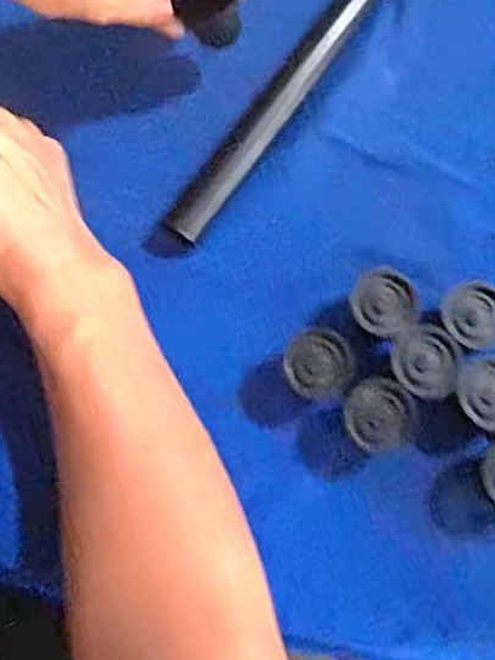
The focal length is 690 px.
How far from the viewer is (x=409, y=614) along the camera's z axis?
1.199 ft

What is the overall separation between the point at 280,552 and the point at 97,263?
173mm

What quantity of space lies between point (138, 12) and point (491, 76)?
0.22 m

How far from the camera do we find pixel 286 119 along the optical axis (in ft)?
1.30

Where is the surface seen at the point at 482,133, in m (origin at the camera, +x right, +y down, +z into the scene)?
(0.147, -0.122, 0.402)

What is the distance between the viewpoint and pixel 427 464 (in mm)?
368

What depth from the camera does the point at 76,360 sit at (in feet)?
1.11

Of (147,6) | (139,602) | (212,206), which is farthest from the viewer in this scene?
(212,206)

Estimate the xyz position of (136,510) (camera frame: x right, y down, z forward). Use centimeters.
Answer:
(-4.6, 7.5, 32.7)

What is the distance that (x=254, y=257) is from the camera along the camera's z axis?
0.40m

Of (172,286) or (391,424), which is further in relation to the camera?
(172,286)

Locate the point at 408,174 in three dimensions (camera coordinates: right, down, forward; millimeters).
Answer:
(97, -94, 398)

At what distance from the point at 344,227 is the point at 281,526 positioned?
0.16 metres

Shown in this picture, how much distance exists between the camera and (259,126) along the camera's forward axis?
393 millimetres

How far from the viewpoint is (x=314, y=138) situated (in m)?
0.40

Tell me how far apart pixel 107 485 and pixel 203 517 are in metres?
0.04

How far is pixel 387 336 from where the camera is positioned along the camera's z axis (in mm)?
354

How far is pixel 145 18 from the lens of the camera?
0.35 meters

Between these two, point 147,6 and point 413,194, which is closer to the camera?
point 147,6

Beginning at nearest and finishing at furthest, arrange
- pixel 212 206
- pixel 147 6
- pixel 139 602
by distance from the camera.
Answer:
1. pixel 139 602
2. pixel 147 6
3. pixel 212 206

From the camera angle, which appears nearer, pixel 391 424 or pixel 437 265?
pixel 391 424

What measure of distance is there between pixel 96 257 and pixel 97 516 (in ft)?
0.42

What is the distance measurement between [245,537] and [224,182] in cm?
18.5
